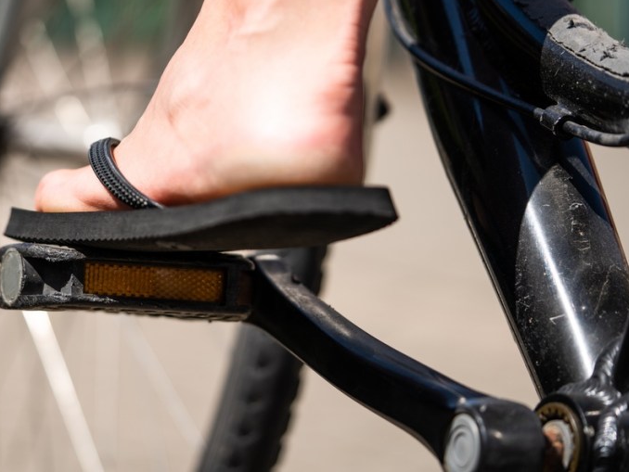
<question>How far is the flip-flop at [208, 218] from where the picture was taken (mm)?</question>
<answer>Maybe 636 mm.</answer>
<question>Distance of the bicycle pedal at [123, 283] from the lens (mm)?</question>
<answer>Its depth is about 706 mm.</answer>
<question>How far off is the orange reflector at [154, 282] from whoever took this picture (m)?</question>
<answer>About 0.706 m.</answer>
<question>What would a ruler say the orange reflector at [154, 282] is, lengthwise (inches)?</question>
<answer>Roughly 2.3 in.</answer>
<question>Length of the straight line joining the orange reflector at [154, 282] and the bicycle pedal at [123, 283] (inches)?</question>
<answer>About 0.5 in apart.</answer>
